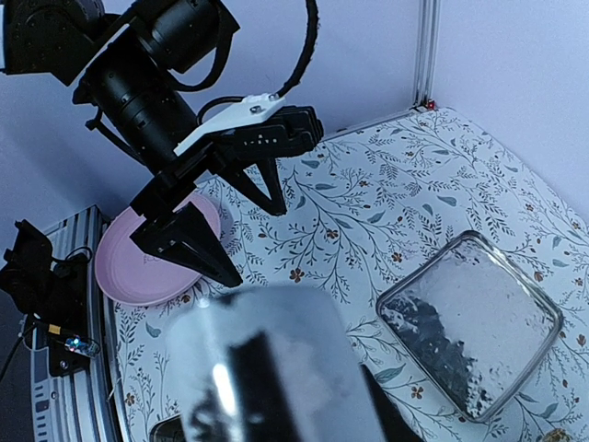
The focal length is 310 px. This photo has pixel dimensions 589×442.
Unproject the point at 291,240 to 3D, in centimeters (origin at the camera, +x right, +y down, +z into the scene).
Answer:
(-0.6, 2.9, 41.1)

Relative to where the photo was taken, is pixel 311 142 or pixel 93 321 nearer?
pixel 311 142

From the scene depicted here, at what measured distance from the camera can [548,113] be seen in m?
0.38

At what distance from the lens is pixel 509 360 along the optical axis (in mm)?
262

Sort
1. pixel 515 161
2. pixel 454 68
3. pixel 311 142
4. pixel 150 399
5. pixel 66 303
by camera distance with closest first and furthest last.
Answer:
pixel 311 142, pixel 150 399, pixel 66 303, pixel 515 161, pixel 454 68

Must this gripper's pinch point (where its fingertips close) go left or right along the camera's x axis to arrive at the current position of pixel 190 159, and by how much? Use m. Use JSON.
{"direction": "left", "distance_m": 0.073}

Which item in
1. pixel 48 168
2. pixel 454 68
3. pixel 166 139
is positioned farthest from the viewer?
pixel 454 68

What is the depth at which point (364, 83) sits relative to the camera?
583 millimetres

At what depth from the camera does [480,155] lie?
0.49 metres

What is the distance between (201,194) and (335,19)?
1.228ft

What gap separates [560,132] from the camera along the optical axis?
0.37 m

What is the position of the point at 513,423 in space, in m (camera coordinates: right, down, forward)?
(0.223, 0.209, 0.220)

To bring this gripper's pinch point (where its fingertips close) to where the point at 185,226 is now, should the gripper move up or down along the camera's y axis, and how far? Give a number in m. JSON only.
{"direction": "up", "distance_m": 0.048}

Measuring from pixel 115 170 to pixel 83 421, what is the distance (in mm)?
407

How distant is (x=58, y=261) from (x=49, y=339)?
0.14 metres

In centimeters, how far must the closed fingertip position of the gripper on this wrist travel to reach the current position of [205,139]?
16.1

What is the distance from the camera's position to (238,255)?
1.330 feet

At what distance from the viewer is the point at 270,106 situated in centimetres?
18.1

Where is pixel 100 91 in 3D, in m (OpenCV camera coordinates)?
(-0.144, -0.094, 0.187)

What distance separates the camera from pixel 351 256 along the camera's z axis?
1.262 ft

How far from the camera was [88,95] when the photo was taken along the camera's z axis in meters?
0.19

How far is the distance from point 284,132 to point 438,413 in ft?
0.96

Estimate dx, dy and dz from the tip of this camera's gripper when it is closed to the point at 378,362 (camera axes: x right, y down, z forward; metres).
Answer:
(0.084, 0.096, 0.200)

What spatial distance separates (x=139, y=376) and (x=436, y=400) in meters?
0.33

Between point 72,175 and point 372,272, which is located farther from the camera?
point 72,175

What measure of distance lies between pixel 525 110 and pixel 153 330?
663 mm

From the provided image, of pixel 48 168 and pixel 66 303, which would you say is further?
pixel 48 168
